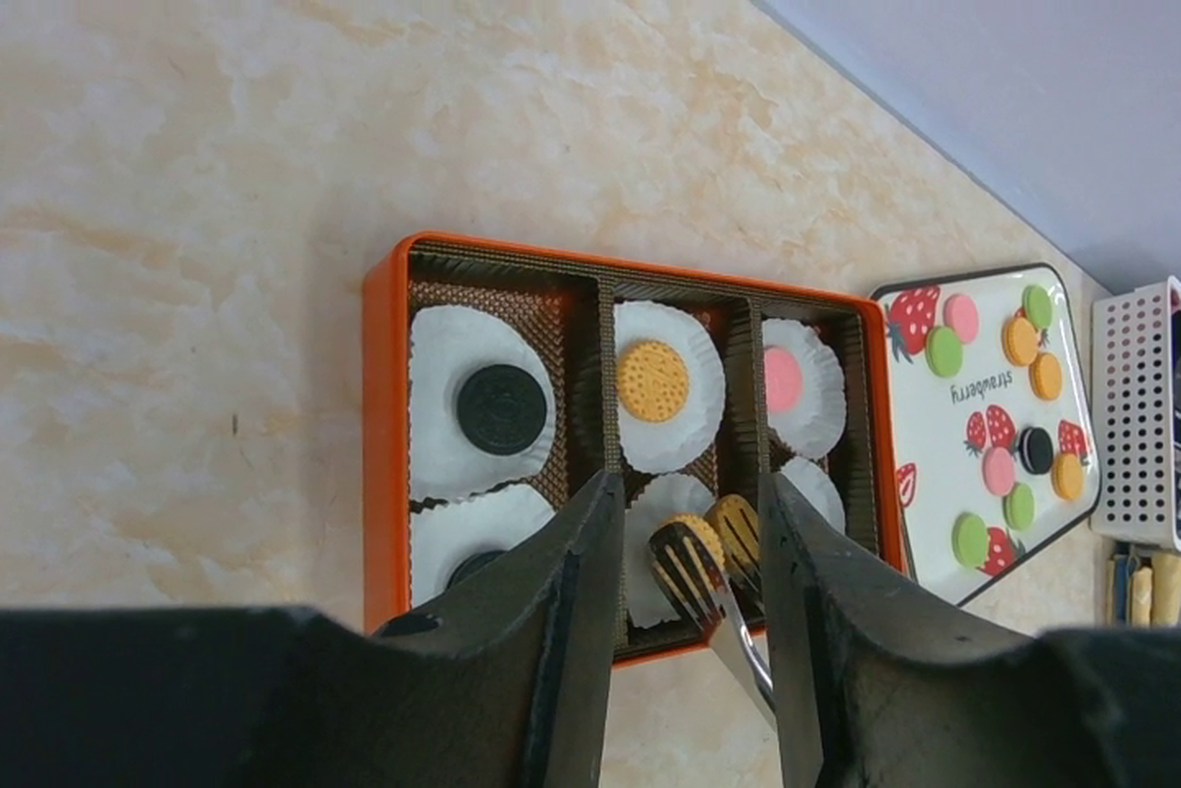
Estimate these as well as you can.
1. After rotating the image 180 degrees, is the green cookie at (970, 532) on the right or left of the black cookie at (501, 403)?
[A] left
[B] right
A
2. Would a robot that believes the pink cookie at (960, 311) is further left than the black cookie at (501, 403) in this view be mistaken?
[A] yes
[B] no
A
3. Suppose the pink cookie at (960, 311) gets flicked horizontally so it leaves the picture as soon as possible. Does it go right or left?
[A] left
[B] right
B
4. Suppose the image is rotated 180 degrees. Which of the green cookie at (970, 532) or the black cookie at (501, 403) would end up nearer the bottom edge?
[A] the green cookie
[B] the black cookie
B
